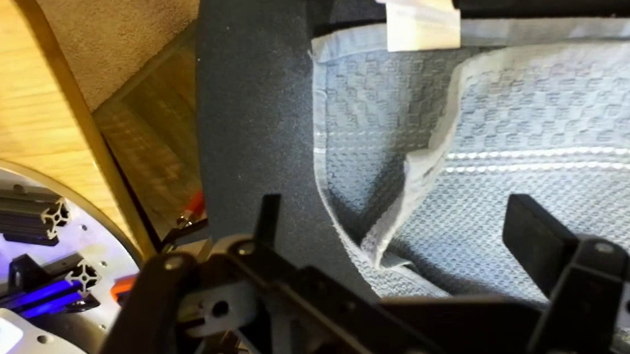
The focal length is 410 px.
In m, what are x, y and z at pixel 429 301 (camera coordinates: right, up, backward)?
(0.027, -0.030, -0.098)

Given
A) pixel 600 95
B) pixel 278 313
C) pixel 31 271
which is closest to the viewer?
pixel 278 313

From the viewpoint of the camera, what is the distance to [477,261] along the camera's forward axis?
257 mm

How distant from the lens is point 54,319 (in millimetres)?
399

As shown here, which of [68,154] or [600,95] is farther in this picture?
[68,154]

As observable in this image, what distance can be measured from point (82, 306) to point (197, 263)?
0.340 meters

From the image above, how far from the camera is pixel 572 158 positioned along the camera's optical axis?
197 mm

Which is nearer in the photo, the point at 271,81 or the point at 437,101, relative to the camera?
the point at 437,101

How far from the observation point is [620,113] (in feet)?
0.604

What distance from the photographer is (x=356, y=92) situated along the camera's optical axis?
0.717 ft

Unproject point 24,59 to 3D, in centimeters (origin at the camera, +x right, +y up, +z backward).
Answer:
(-20.2, 8.2, -28.7)

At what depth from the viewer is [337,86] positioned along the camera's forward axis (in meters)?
0.221

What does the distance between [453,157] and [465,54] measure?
0.051 metres

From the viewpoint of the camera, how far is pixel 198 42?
23.0 centimetres

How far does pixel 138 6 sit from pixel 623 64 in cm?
104.2

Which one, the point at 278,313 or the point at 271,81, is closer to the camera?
the point at 278,313

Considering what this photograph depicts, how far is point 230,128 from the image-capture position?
256mm

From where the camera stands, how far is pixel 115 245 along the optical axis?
0.348 meters

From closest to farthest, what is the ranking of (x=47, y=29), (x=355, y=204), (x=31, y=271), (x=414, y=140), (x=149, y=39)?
1. (x=414, y=140)
2. (x=355, y=204)
3. (x=47, y=29)
4. (x=31, y=271)
5. (x=149, y=39)

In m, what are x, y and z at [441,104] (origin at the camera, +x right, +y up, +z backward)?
(0.064, 0.037, -0.207)

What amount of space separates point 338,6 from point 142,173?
114.0cm

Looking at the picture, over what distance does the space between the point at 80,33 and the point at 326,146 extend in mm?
1058

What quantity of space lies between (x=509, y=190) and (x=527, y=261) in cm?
8.0
